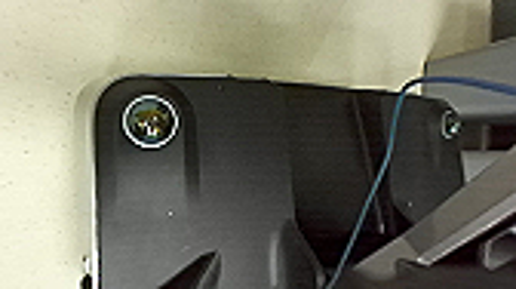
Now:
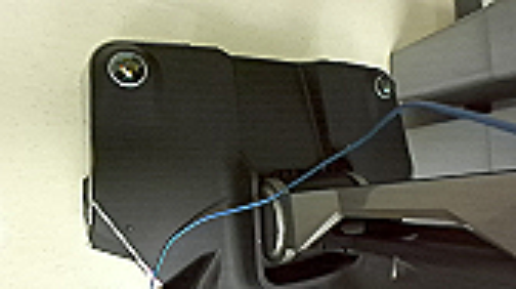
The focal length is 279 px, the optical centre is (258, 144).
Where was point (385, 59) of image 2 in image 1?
[419, 70]
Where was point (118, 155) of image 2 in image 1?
[135, 247]
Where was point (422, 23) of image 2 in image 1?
[457, 27]
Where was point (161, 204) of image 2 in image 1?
out of view
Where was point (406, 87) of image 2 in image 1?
hidden
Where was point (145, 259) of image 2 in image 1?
out of view
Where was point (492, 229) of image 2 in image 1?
out of view
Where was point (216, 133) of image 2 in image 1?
[266, 205]
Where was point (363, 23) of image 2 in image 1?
[400, 25]
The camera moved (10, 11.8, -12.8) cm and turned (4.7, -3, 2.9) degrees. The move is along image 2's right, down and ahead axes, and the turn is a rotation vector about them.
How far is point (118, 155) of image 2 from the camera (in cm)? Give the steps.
In image 1: (135, 247)
Lens distortion: small
Corrected for the turn = (135, 247) rotated by (-4.7, 3, -2.9) degrees = (154, 277)
Parallax in y = 277 - 155 = 122 px
Pixels from centre = 277 - 144 = 133 px
Depth = (focal length * move down - pixels from centre * move ahead) / parallax = (279 * 11.8 - 133 * (-12.8)) / 122 = (3292.2 - (-1702.4)) / 122 = 4994.6 / 122 = 40.9 cm
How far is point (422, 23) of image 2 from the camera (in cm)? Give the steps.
In image 1: (457, 27)
Lens distortion: small
Corrected for the turn = (457, 27) rotated by (-4.7, 3, -2.9) degrees = (467, 39)
Parallax in x = 467 - 422 = 45 px
Pixels from centre = 467 - 258 = 209 px
Depth = (focal length * move right - pixels from centre * move ahead) / parallax = (279 * 10 - 209 * (-12.8)) / 45 = (2790 - (-2675.2)) / 45 = 5465.2 / 45 = 121.4 cm
